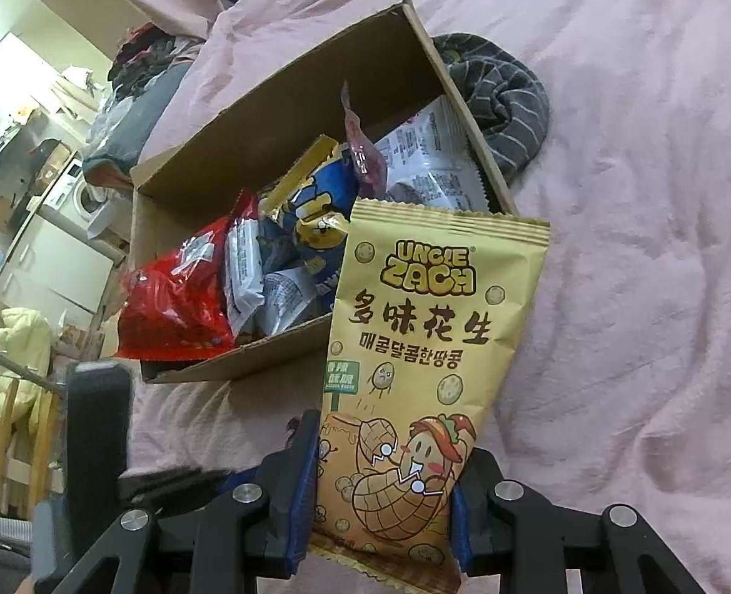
Does the camera see the open cardboard box at (294, 93) at a greater distance than the tall yellow peanut packet at (425, 356)? Answer yes or no.
=> Yes
10cm: is pixel (614, 237) farther than that from the camera? Answer yes or no.
=> Yes
Between pixel (311, 504) and pixel (134, 220), what's closest to the camera? Use a full sentence.
=> Between pixel (311, 504) and pixel (134, 220), the one closer to the camera is pixel (311, 504).
Please tell me the depth of pixel (640, 329) as seen from the camera. Use a full sentence.
=> Looking through the camera, pixel (640, 329) is about 16.9cm away.
Distance of pixel (492, 527) from the lens? Use a full sentence.
=> From where the picture was taken, pixel (492, 527) is about 6.7cm away.
